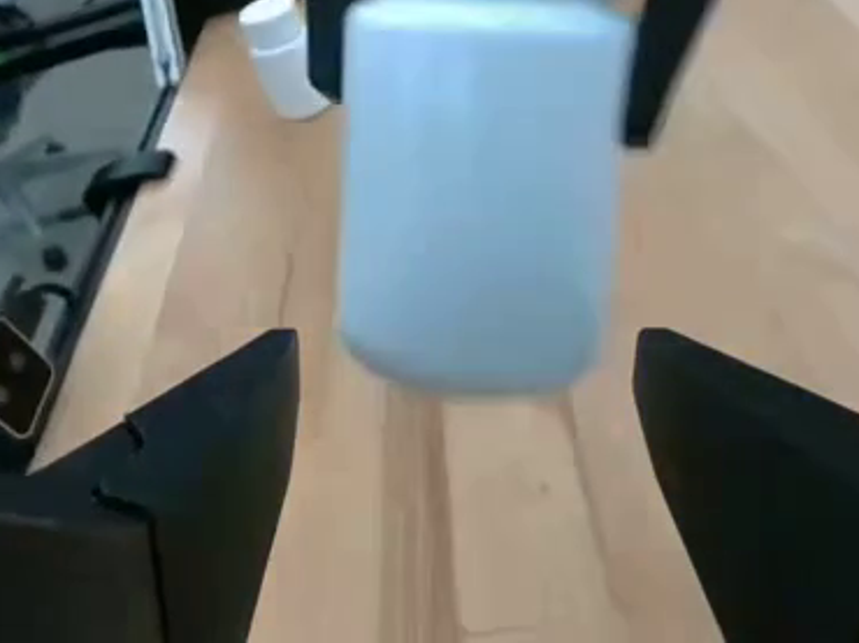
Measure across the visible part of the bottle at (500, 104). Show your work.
Real span ≈ 3.5 cm
Endpoints: (345, 91), (618, 114)
Span in the image = √((618 - 345)² + (114 - 91)²) = 274 px
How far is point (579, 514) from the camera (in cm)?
23.6
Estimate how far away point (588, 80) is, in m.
0.090
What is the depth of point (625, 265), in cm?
30.9
